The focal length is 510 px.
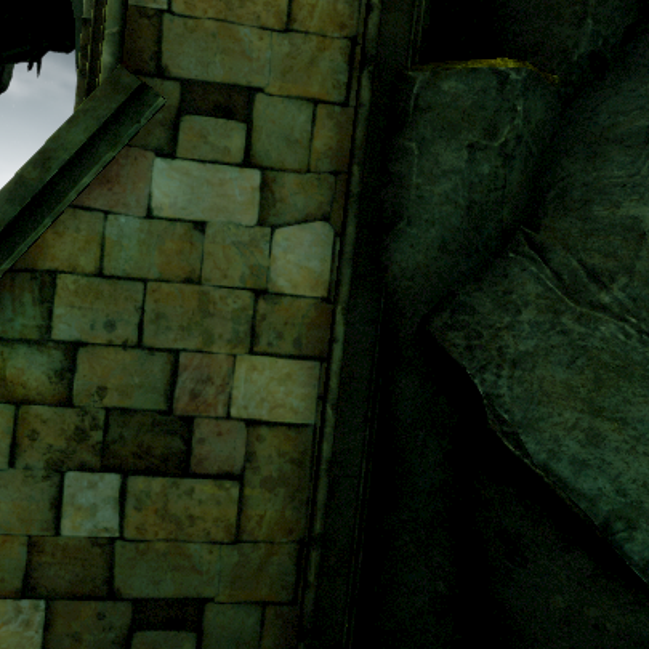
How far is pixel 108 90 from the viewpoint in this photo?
9.03 ft

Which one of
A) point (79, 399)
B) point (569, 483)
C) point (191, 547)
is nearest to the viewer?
point (569, 483)

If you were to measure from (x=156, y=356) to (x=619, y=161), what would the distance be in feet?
9.93

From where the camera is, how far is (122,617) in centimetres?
329

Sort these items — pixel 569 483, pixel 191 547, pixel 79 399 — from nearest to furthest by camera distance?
pixel 569 483 → pixel 79 399 → pixel 191 547

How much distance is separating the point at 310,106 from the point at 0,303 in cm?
227

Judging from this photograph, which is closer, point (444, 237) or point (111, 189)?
point (111, 189)

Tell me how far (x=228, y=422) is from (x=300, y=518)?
82cm

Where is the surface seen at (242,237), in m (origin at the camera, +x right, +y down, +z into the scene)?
(-0.53, -0.55, 3.17)

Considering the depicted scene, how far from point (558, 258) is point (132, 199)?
8.47 ft

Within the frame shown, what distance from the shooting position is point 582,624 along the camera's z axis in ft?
10.2

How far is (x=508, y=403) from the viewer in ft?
9.93

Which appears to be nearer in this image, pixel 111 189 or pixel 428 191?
pixel 111 189

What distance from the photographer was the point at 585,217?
3257 millimetres

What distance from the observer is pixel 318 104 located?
3.19 meters

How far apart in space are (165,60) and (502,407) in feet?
9.22

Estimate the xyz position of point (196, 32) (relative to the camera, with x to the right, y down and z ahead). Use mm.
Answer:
(-787, -1793, 2926)

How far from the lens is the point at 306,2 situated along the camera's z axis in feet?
10.1

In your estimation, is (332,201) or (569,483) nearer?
(569,483)

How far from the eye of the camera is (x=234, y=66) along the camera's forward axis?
9.89 feet

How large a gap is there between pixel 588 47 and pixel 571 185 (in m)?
0.90

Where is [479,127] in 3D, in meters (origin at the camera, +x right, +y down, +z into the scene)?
(0.91, -1.19, 3.13)

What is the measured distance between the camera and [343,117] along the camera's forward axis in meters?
3.24
